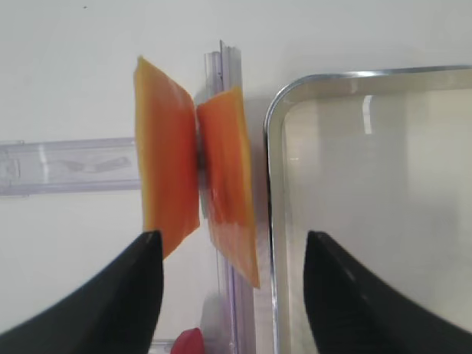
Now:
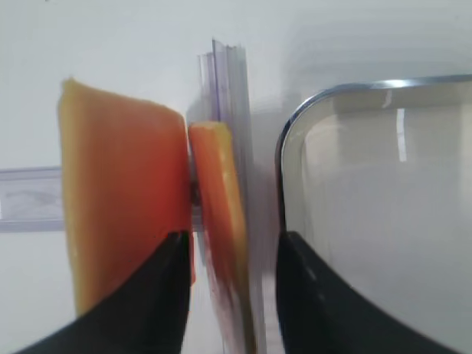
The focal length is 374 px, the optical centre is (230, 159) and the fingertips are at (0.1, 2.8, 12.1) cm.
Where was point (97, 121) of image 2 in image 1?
[155, 91]
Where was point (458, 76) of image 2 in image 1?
[412, 68]
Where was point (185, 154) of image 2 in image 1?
[194, 129]
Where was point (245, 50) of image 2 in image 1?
[240, 52]
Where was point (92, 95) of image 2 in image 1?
[153, 70]
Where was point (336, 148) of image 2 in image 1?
[311, 125]
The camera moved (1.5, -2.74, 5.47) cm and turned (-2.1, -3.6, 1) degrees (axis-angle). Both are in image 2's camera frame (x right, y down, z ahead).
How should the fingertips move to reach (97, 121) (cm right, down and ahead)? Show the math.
Match in image 1: (155, 91)
Lens distortion: small
With the camera's turn undone = (155, 91) rotated by (2.1, 3.6, -1) degrees = (177, 79)
Parallax in x = 177 - 97 = 80 px
Pixels from centre = 177 - 230 = -53 px
Depth = (focal length * move right - pixels from centre * move ahead) / parallax = (374 * 1.5 - (-53) * 5.47) / 80 = (561 - (-289.91)) / 80 = 850.91 / 80 = 10.6 cm
Right of the camera = (x - centre x) * depth / focal length = (97 - 230) * 10.6 / 374 = -3.8 cm
Down from the camera = (y - centre y) * depth / focal length = (121 - 159) * 10.6 / 374 = -1.1 cm
From the fingertips = (right, down, depth) - fingertips = (-3.8, -1.1, 10.6) - (0.1, 2.8, 12.1) = (-3.9, -3.9, -1.5) cm
Between the fingers? no
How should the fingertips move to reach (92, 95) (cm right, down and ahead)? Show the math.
Match in image 1: (153, 70)
Lens distortion: small
With the camera's turn undone = (153, 70) rotated by (2.1, 3.6, -1) degrees = (175, 58)
Parallax in x = 175 - 92 = 83 px
Pixels from centre = 175 - 230 = -55 px
Depth = (focal length * move right - pixels from centre * move ahead) / parallax = (374 * 1.5 - (-55) * 5.47) / 83 = (561 - (-300.85)) / 83 = 861.85 / 83 = 10.4 cm
Right of the camera = (x - centre x) * depth / focal length = (92 - 230) * 10.4 / 374 = -3.8 cm
Down from the camera = (y - centre y) * depth / focal length = (95 - 159) * 10.4 / 374 = -1.8 cm
From the fingertips = (right, down, depth) - fingertips = (-3.8, -1.8, 10.4) - (0.1, 2.8, 12.1) = (-3.9, -4.6, -1.7) cm
Between the fingers? no
